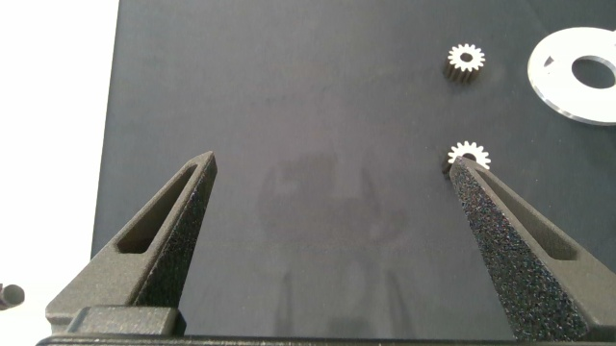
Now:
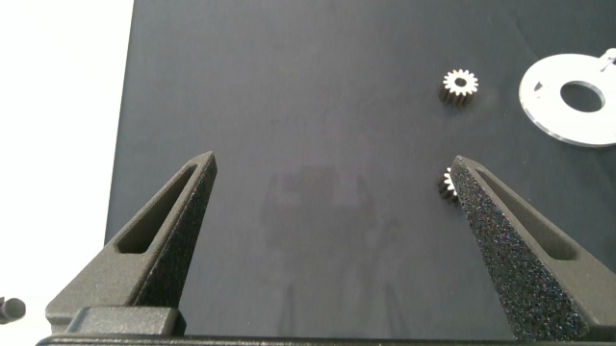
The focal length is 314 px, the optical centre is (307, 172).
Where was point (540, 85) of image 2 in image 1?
[551, 60]
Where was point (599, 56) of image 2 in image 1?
[613, 29]
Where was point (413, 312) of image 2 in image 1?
[414, 296]
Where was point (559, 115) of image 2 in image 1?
[570, 92]
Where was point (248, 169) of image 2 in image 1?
[243, 150]
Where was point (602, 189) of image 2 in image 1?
[613, 169]
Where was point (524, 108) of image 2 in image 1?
[532, 85]
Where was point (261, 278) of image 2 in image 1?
[257, 262]
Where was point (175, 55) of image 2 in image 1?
[166, 31]
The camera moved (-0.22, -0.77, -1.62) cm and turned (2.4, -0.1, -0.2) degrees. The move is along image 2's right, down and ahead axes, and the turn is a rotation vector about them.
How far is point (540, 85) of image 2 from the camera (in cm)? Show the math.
Same point in image 1: (551, 60)
Lens distortion: small
With the camera's turn undone = (551, 60) rotated by (-2.4, 0.1, 0.2) degrees = (549, 75)
Parallax in y = 75 - 85 = -10 px
Pixels from centre = 75 - 172 = -97 px
Depth = (focal length * move down - pixels from centre * move ahead) / parallax = (314 * (-0.77) - (-97) * (-1.62)) / (-10) = (-241.78 - 157.14) / (-10) = -398.92 / (-10) = 39.9 cm
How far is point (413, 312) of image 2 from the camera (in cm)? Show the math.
Same point in image 1: (414, 296)
Lens distortion: small
With the camera's turn undone = (414, 296) rotated by (-2.4, 0.1, 0.2) degrees = (416, 312)
Parallax in x = 416 - 413 = 3 px, too small to triangulate
Depth by eye ≈ 31.4 cm
